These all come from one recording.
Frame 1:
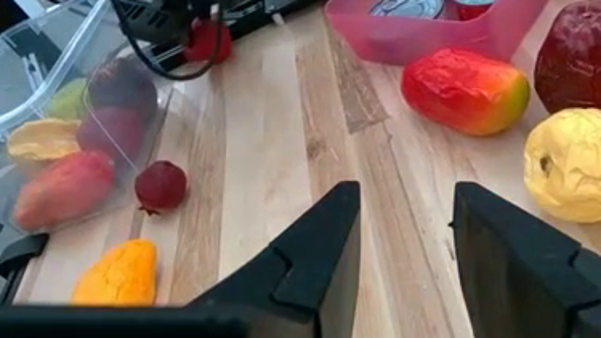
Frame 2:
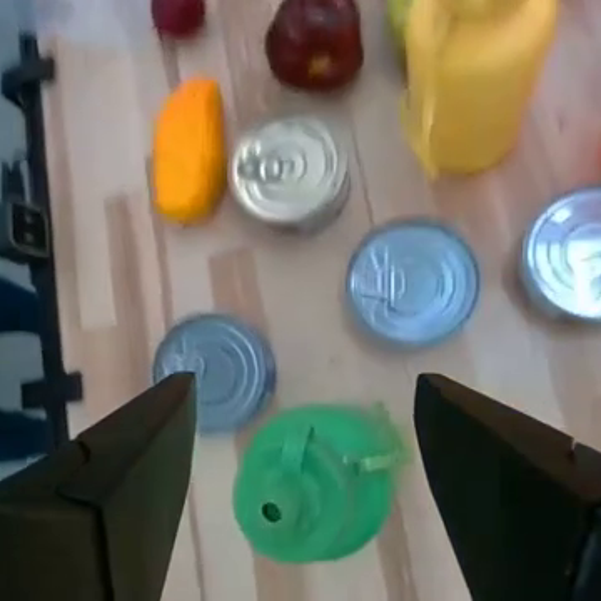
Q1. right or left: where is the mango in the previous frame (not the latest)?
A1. right

